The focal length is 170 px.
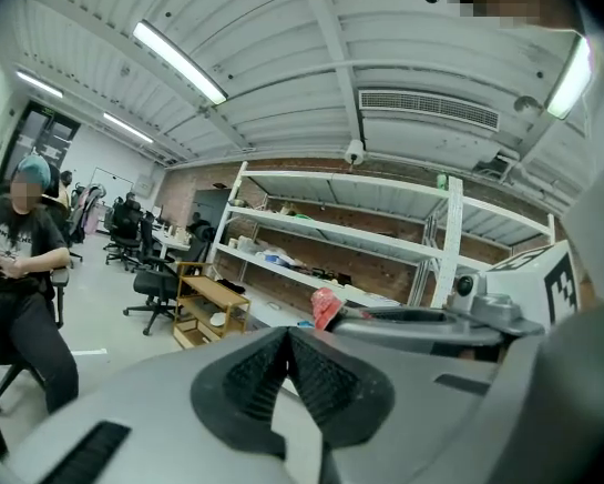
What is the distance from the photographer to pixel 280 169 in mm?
2358

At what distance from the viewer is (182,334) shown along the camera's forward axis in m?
1.16

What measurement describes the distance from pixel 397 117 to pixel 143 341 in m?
3.06

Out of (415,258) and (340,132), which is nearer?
(415,258)

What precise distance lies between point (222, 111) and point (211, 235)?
195.3 centimetres

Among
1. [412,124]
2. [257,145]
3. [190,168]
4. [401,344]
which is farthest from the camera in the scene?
[190,168]

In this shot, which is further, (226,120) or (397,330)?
(226,120)

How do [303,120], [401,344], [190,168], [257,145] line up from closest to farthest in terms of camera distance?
1. [401,344]
2. [303,120]
3. [257,145]
4. [190,168]

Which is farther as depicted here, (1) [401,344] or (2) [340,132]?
(2) [340,132]

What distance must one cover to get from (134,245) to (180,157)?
2.68 metres

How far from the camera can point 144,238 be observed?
189.8cm

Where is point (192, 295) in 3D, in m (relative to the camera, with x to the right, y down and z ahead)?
(-1.060, 0.525, 1.385)

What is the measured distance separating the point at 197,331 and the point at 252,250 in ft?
3.44

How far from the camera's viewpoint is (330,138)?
2.21 m

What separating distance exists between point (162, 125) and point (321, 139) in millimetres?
3282

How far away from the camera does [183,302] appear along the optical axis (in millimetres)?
1214

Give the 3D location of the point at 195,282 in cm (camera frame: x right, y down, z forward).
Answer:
(-90.5, 34.6, 124.4)

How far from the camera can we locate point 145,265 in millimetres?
2348

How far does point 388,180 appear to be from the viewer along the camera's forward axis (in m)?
1.12

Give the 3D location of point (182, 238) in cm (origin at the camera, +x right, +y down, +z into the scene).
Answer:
(-216.0, -8.2, 260.3)

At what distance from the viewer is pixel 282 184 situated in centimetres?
175.6

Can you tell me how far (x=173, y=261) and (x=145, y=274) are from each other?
1130mm

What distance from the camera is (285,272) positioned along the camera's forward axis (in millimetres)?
1288
